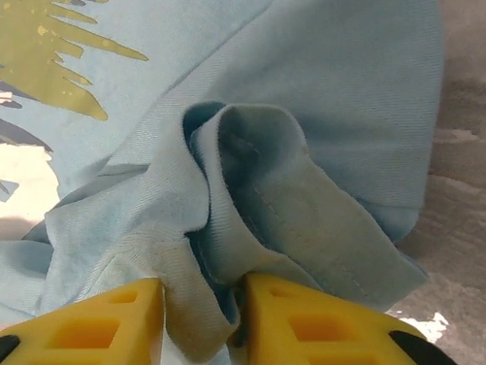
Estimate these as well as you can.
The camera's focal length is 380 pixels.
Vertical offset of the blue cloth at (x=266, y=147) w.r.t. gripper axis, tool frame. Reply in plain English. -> 3.3 cm up.
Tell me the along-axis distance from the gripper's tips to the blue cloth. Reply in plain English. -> Roughly 1.4 cm ahead of the tips.
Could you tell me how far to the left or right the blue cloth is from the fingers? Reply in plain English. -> Should be 1.5 cm right.
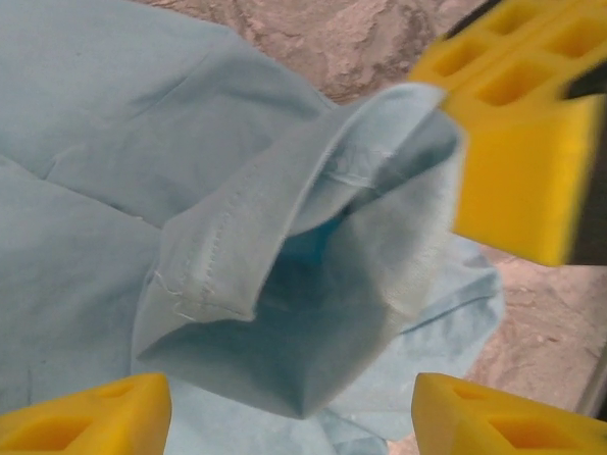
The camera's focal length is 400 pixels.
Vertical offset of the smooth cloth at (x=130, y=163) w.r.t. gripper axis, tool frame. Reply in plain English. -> 1.0 cm up.
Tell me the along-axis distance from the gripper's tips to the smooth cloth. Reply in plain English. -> Roughly 18.0 cm ahead of the tips.
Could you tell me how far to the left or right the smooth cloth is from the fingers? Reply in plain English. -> Should be 10.2 cm left.
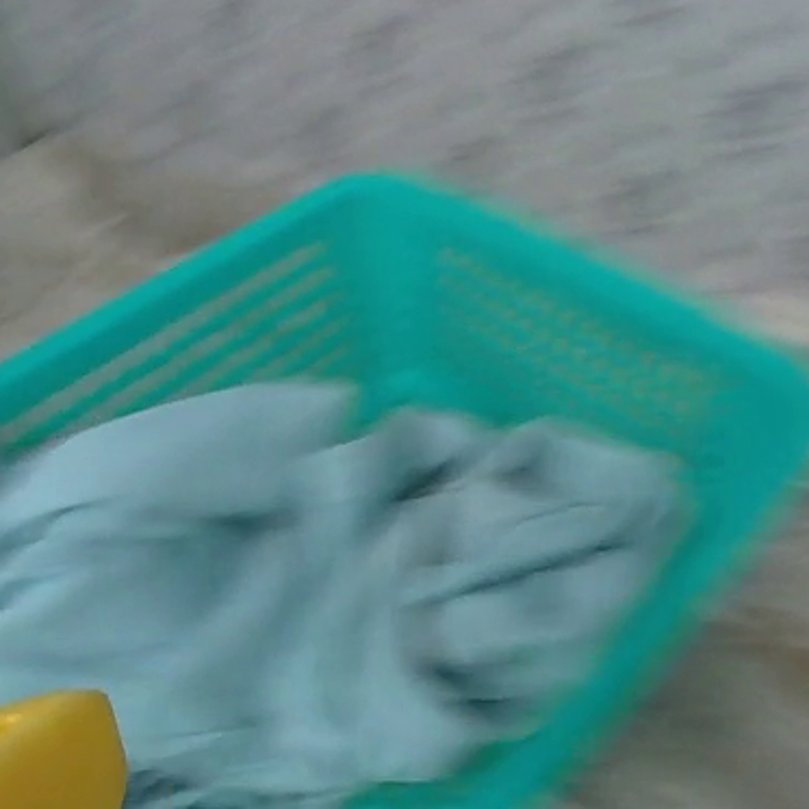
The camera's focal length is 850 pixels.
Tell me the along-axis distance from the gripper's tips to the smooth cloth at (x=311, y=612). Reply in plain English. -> Roughly 18.7 cm ahead of the tips.
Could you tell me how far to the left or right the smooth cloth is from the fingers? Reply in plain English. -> Should be 7.9 cm left.
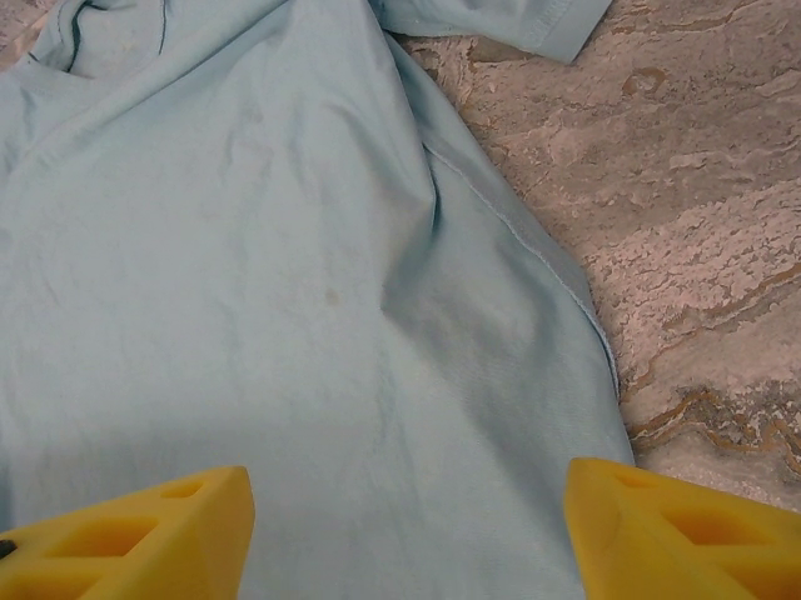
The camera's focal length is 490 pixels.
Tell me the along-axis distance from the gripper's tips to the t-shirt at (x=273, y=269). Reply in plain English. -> Roughly 17.6 cm ahead of the tips.
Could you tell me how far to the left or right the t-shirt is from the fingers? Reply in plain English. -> Should be 7.0 cm left.
